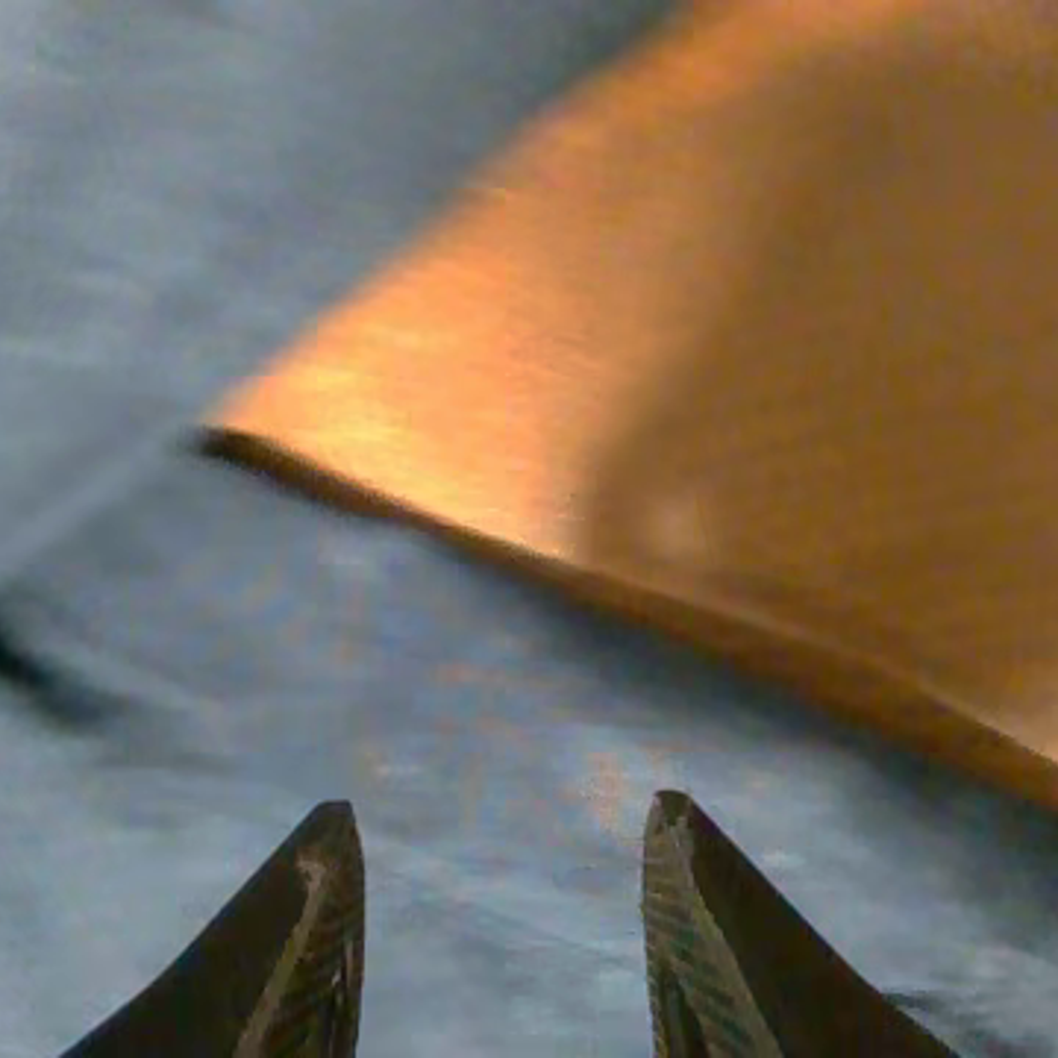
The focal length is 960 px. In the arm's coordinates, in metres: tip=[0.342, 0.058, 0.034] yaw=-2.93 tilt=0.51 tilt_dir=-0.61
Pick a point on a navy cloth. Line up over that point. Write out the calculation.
Navy cloth: at (10, 442)
Where the gripper would land: (613, 746)
Error right in the picture ≈ -0.113 m
Error up in the picture ≈ 0.045 m
Picture right, in the arm's axes = (cos(yaw), sin(yaw)) = (cos(-2.93), sin(-2.93)) = (-0.978, -0.210)
Picture up, in the arm's axes = (-sin(yaw), cos(yaw)) = (0.210, -0.978)
Move = error right * picture right + error up * picture up = -0.113 * (-0.978, -0.210) + 0.045 * (0.210, -0.978) = (0.120, -0.020) m
New position = tip + move = (0.342, 0.058) + (0.120, -0.020) = (0.462, 0.038) m
Length of the move = sqrt(0.120^2 + (-0.020)^2) = 0.122 m
Already lined up (within 0.02 m)? 0.122 >= 0.02, so no
